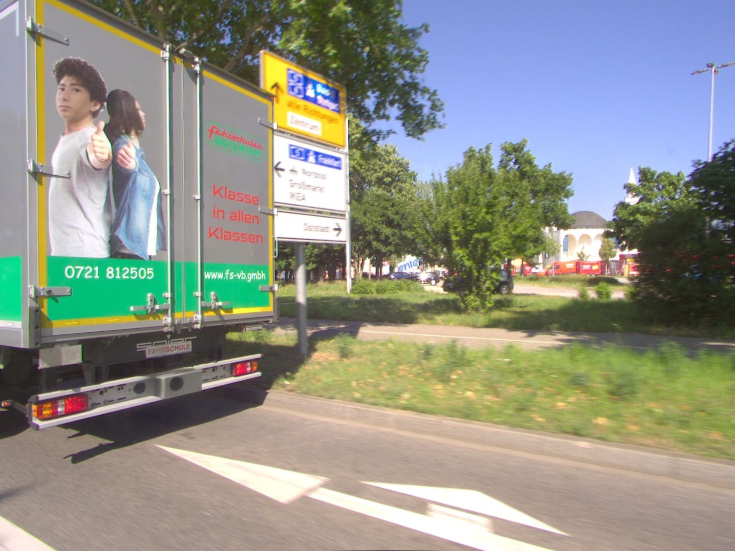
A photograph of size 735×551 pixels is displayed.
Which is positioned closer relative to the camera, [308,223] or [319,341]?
[308,223]

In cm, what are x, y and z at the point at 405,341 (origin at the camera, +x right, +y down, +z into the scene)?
(86, 142, 999)

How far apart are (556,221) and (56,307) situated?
841 inches

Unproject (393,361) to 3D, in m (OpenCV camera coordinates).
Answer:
(0.43, 1.32, 7.14)

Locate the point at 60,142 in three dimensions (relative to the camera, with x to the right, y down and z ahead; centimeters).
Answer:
(-221, -93, 337)

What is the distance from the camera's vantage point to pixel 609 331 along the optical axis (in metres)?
10.7

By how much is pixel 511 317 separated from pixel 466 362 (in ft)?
24.8

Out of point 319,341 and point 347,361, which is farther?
point 319,341

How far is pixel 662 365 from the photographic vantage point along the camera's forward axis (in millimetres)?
5701

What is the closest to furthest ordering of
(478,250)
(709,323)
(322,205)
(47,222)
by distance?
(47,222)
(322,205)
(709,323)
(478,250)

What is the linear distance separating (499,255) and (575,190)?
8.50m

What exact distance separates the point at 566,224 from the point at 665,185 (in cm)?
1274

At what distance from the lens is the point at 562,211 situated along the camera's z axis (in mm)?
18819

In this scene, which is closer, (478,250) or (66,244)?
(66,244)

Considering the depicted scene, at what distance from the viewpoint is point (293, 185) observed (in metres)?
7.80

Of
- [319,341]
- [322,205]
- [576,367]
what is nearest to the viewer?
[576,367]

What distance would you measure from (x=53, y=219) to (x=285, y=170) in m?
2.60

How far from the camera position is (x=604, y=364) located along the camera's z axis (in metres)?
6.48

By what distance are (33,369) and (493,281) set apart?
12030 mm

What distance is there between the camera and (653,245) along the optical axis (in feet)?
38.1

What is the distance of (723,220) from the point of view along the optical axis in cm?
1202

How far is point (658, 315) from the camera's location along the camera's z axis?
1287 cm

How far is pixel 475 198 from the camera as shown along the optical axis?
13.1 meters
